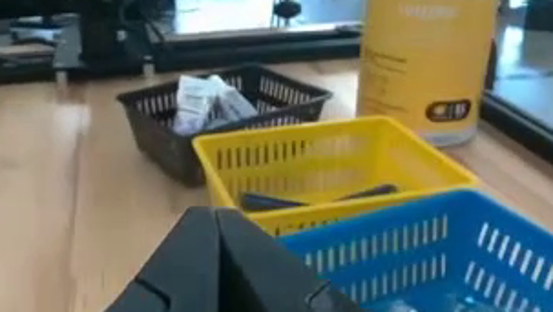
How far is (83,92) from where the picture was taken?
0.663 m

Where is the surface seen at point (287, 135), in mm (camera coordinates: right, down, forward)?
(6, -15, 443)

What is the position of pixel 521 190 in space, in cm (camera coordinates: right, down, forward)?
(18.1, 2.5, 49.2)

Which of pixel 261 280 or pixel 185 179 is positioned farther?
pixel 185 179

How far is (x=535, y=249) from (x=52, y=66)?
55.6 centimetres

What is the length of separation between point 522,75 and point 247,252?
3219 millimetres

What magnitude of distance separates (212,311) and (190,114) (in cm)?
44.5

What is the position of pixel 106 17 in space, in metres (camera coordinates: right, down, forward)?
(-0.206, -0.169, 0.691)

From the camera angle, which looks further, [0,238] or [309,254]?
[0,238]

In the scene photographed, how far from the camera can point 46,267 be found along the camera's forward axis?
1.221 ft

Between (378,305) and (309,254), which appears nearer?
(309,254)

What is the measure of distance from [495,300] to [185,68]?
19.08 inches

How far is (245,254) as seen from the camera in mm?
85

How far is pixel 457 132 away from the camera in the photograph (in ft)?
1.808

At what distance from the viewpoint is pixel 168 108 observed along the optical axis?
1.759ft

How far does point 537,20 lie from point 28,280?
376.7cm

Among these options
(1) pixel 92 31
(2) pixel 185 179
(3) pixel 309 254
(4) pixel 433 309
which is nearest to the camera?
(3) pixel 309 254

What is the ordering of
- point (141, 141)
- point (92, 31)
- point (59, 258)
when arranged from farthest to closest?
point (92, 31) > point (141, 141) > point (59, 258)

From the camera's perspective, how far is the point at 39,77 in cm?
68.9

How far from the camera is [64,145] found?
0.536 m

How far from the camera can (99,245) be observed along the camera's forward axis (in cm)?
39.6

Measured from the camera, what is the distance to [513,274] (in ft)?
1.146
